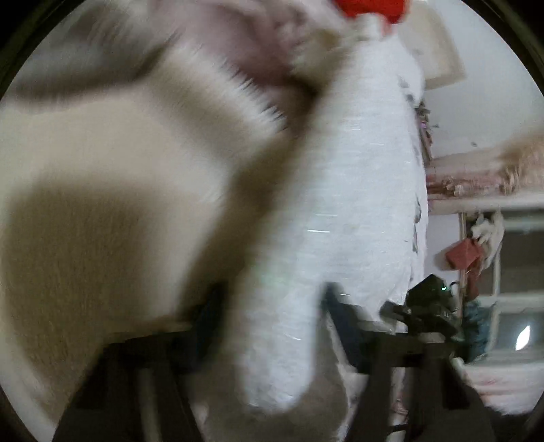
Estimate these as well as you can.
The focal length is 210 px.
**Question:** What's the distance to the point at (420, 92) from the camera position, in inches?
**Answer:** about 32.7 in

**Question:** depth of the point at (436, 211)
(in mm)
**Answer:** about 1264 mm

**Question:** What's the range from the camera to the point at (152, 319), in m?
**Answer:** about 0.077 m

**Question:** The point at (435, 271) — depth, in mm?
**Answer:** about 1191 mm

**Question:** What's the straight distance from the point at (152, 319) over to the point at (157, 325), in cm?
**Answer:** about 0.4 cm

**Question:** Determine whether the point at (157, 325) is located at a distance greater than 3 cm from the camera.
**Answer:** yes

